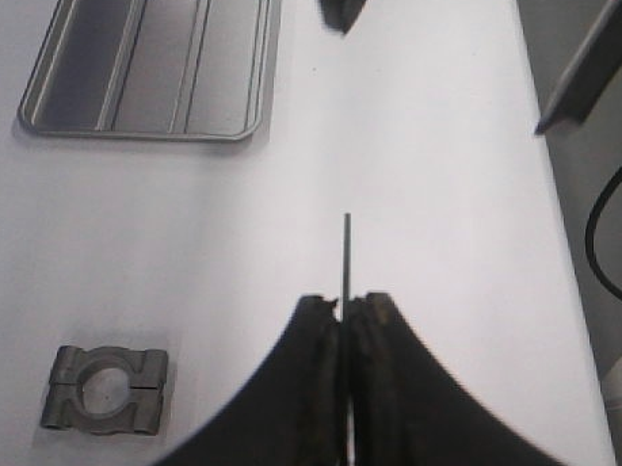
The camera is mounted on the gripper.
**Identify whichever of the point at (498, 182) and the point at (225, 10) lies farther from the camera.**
the point at (225, 10)

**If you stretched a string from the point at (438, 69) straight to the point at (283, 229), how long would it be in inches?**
6 inches

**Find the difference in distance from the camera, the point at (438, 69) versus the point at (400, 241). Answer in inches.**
3 inches

